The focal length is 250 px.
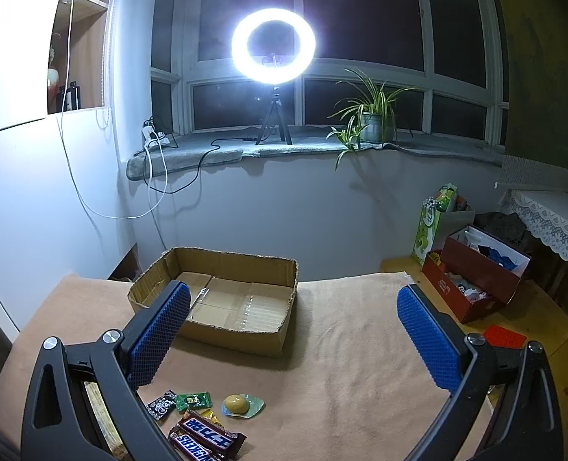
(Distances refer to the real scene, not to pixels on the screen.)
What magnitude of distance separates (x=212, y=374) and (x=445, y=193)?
89.5 centimetres

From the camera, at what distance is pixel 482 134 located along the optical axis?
1448 millimetres

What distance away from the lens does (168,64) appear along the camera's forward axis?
1132 mm

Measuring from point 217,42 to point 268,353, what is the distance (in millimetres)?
1593

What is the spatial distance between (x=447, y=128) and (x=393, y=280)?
1.62 m

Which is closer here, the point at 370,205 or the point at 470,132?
the point at 370,205

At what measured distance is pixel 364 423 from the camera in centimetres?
22.1

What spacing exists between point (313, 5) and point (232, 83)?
72.9 cm

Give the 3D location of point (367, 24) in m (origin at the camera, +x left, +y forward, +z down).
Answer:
(-0.523, 1.121, -1.301)

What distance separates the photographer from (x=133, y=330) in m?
0.07

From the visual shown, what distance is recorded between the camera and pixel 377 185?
80.9cm

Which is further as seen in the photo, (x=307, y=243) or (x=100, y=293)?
(x=307, y=243)

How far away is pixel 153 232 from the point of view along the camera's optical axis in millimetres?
853

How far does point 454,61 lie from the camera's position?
1180 mm

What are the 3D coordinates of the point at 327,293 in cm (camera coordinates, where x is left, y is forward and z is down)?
(-8.0, 44.6, 11.6)

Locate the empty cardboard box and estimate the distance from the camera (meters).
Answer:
[225,302], 0.423 meters

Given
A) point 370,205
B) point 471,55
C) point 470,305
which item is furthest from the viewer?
point 471,55

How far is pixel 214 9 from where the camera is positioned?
3.444 feet
